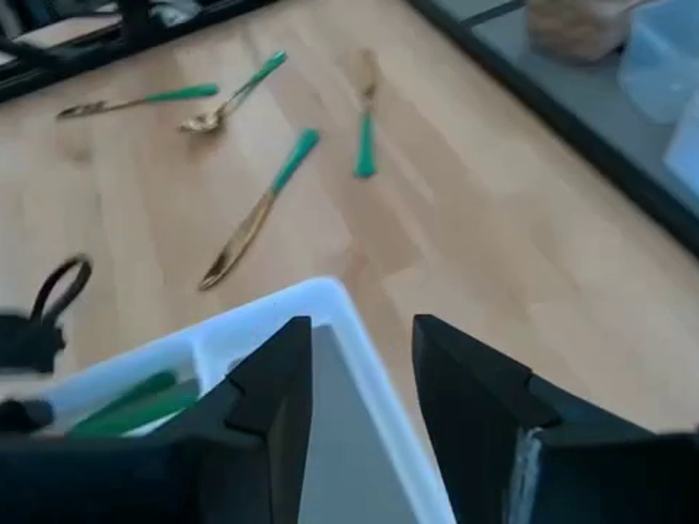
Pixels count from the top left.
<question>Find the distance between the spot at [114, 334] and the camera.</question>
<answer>Depth: 42.6 cm.</answer>
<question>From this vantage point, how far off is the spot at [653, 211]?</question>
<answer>I'd estimate 43.2 cm.</answer>
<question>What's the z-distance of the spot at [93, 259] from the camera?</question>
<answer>Close to 47.8 cm.</answer>
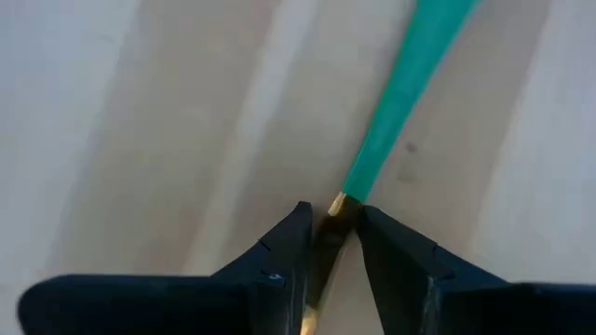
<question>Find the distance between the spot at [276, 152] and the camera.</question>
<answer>Depth: 8.7 cm.</answer>
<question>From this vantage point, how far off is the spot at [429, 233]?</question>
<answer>I'd estimate 9.1 cm.</answer>
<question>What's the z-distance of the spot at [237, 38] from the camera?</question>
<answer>Close to 8.5 cm.</answer>
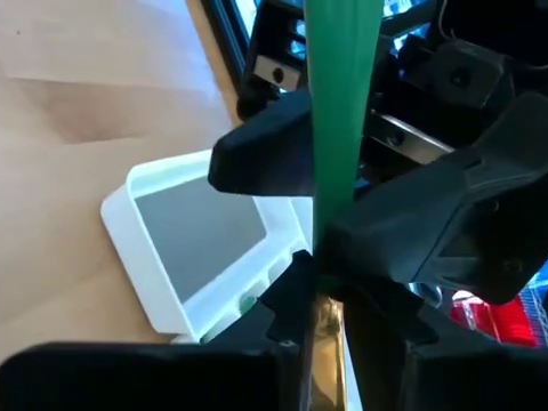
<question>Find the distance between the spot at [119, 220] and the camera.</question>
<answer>Depth: 24.3 cm.</answer>
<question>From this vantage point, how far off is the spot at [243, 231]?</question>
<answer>I'd estimate 42.7 cm.</answer>
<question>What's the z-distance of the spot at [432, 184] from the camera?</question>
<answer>Close to 8.4 cm.</answer>
